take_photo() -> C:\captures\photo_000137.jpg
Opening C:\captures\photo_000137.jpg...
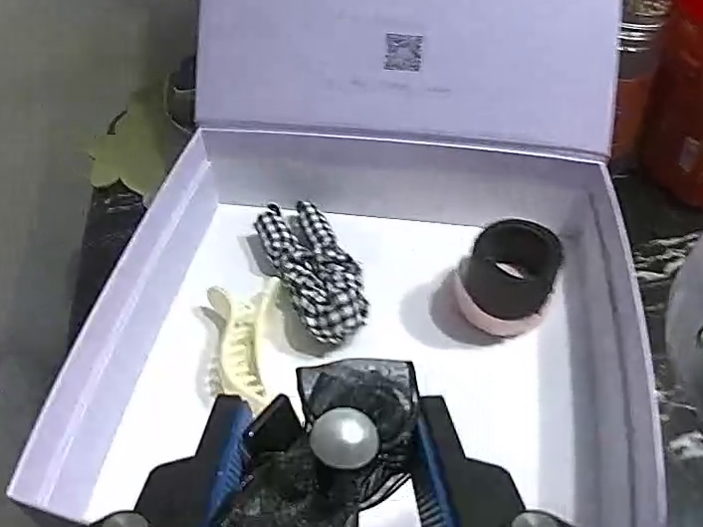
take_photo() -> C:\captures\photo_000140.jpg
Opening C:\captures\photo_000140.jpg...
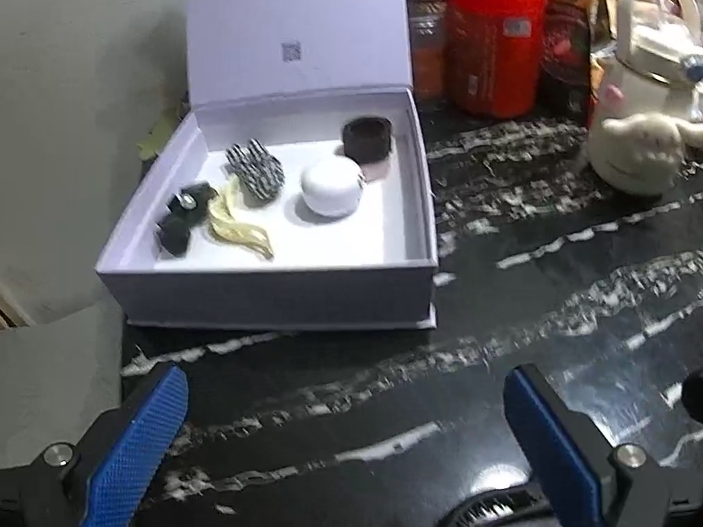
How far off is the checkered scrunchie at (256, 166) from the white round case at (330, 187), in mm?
approximately 94 millimeters
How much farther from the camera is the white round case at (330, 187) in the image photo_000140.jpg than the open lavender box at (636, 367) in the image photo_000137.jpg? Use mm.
104 millimeters
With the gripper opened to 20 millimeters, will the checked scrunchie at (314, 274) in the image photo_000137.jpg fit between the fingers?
no
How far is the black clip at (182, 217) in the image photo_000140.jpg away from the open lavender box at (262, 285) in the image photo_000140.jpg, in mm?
approximately 116 millimeters
